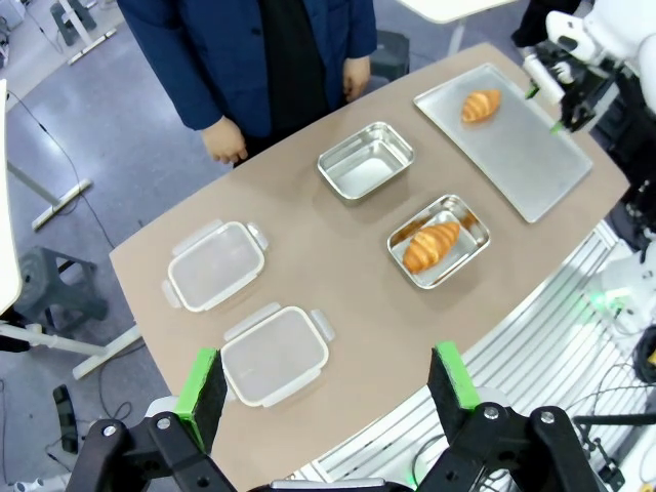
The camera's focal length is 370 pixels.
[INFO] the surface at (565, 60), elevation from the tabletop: 37.7 cm
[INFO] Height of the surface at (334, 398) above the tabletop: 0.0 cm
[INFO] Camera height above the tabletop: 68.8 cm
